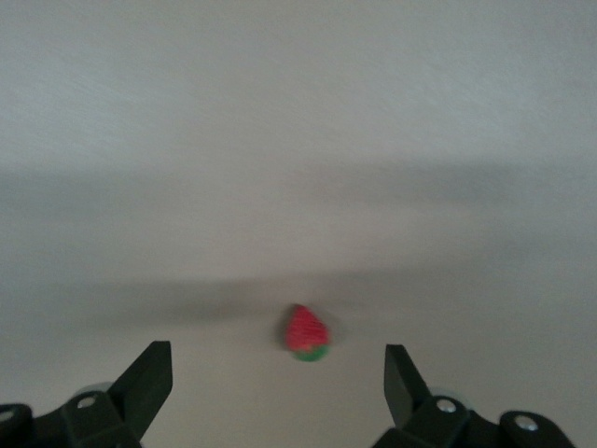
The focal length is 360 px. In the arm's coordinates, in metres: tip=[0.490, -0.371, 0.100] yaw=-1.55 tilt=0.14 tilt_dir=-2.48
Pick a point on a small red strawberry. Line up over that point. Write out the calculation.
Small red strawberry: at (308, 335)
Going straight down, the gripper lands at: (275, 285)
Error right in the picture ~ 0.021 m
Error up in the picture ~ -0.029 m
Picture right, in the arm's axes = (cos(yaw), sin(yaw)) = (cos(-1.55), sin(-1.55)) = (0.021, -1.000)
Picture up, in the arm's axes = (-sin(yaw), cos(yaw)) = (1.000, 0.021)
Move = error right * picture right + error up * picture up = 0.021 * (0.021, -1.000) + (-0.029) * (1.000, 0.021) = (-0.029, -0.022) m
New position = tip + move = (0.490, -0.371) + (-0.029, -0.022) = (0.461, -0.393) m
Distance to move = sqrt((-0.029)**2 + (-0.022)**2) = 0.036 m
Lined up before moving (within 0.02 m)? 0.036 >= 0.02, so no
